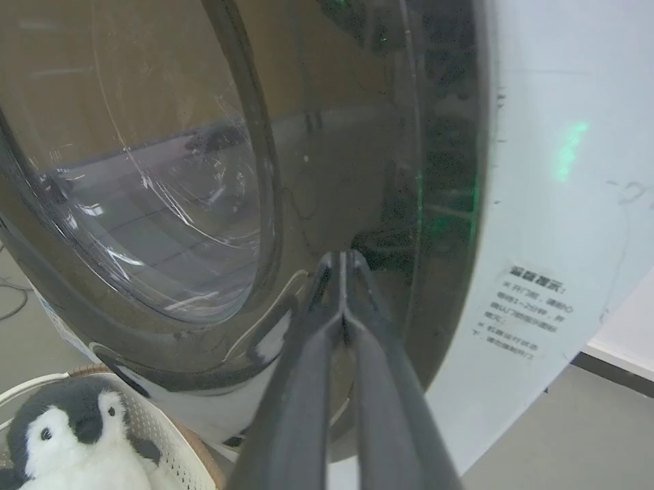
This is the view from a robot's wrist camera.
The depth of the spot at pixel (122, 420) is 43 centimetres.
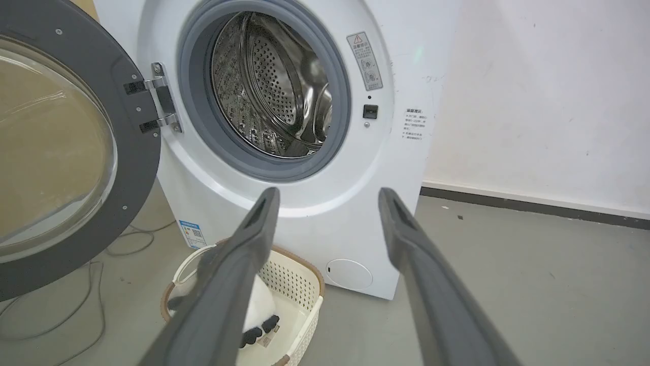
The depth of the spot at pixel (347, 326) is 59 centimetres.
